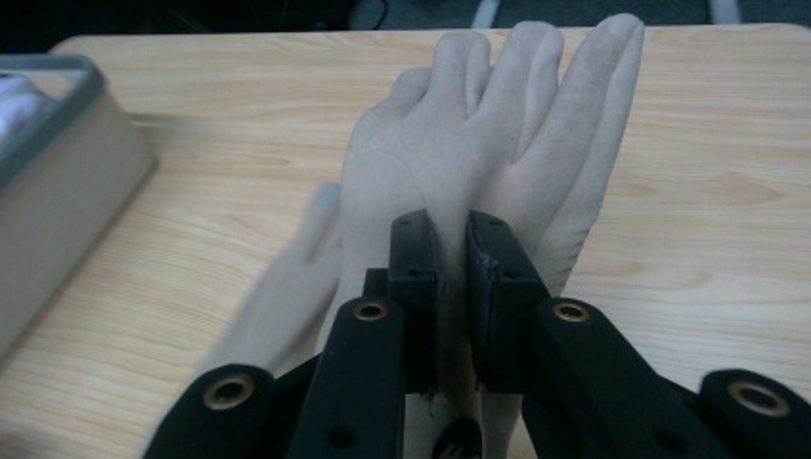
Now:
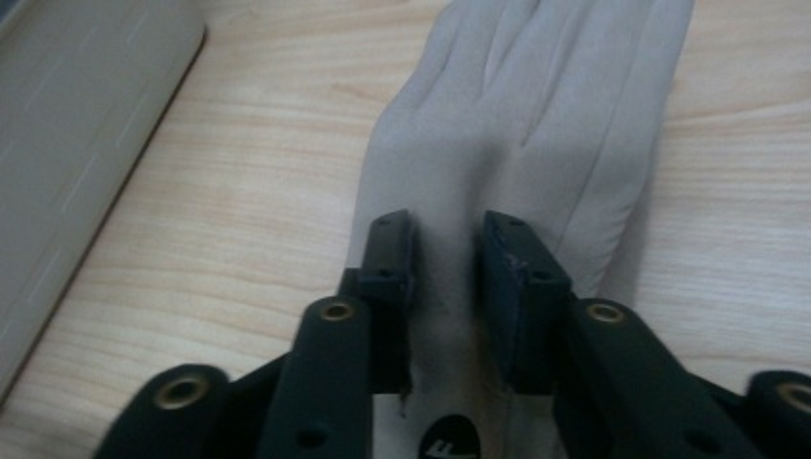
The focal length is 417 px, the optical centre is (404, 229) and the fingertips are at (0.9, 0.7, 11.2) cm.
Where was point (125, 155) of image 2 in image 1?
[81, 249]
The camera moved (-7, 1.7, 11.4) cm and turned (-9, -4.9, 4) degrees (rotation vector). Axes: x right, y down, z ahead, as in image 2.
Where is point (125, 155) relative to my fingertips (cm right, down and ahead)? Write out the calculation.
In image 1: (81, 249)
Lens distortion: small
Corrected for the turn = (81, 249) rotated by (9, 4.9, -4) degrees = (134, 204)
Disparity in y = 204 − 155 = 49 px
Pixels from centre = 204 − 229 = -25 px
Depth = (focal length × move down − pixels from centre × move ahead) / disparity = (417 × 1.7 − (-25) × 11.4) / 49 = (708.9 − (-285)) / 49 = 993.9 / 49 = 20.3 cm
Right of the camera = (x − centre x) × depth / focal length = (125 − 404) × 20.3 / 417 = -13.6 cm
Down from the camera = (y − centre y) × depth / focal length = (155 − 229) × 20.3 / 417 = -3.6 cm
From the fingertips = (right, down, depth) − fingertips = (-13.6, -3.6, 20.3) − (0.9, 0.7, 11.2) = (-14.5, -4.3, 9.1) cm
Between the fingers? no
